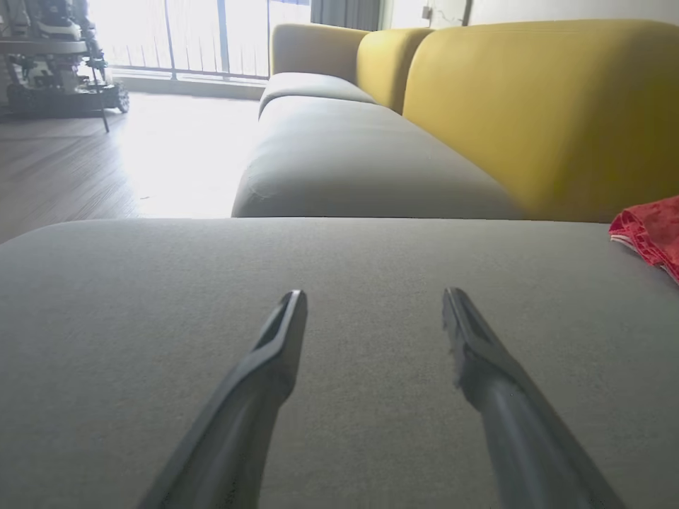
camera-to-point 18,223 distance:
116.7 cm
Euclidean point 122,99–point 641,417:
319.9 cm
Distance (point 18,223, point 341,416):
142.6 cm
point 122,99 or point 146,83 farther away:
Point 146,83
point 358,176 depth value:
65.2 cm
dist point 206,69 to point 146,83:
57.3 cm
